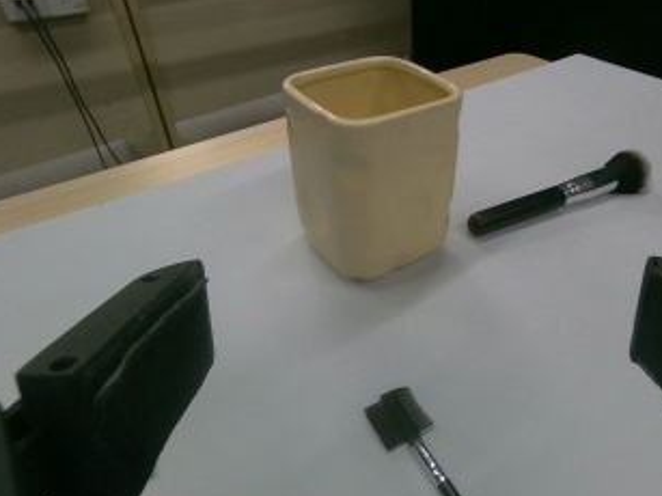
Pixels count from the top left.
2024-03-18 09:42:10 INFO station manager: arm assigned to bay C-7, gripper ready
Distance to the surface at (522, 22) exceeds distance to the surface at (443, 326) by how much (inches)?
=> 39.0 inches
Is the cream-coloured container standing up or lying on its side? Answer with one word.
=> Upright
Are the camera and the surface at (315, 52) more than 200 inches apart? Return a boolean.
=> false
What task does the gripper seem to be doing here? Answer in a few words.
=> Picking up makeup tools
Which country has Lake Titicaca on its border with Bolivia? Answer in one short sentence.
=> Peru shares Lake Titicaca with Bolivia.
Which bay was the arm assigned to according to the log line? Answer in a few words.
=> Bay C-7
Distance of the cup @ (376, 169) from the lens (inches)?
=> 9.2 inches
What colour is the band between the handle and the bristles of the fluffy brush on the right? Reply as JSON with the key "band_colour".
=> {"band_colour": "silver"}
In this image, which is closer: the surface at (296, 76) or the surface at (205, 136)?
=> the surface at (296, 76)
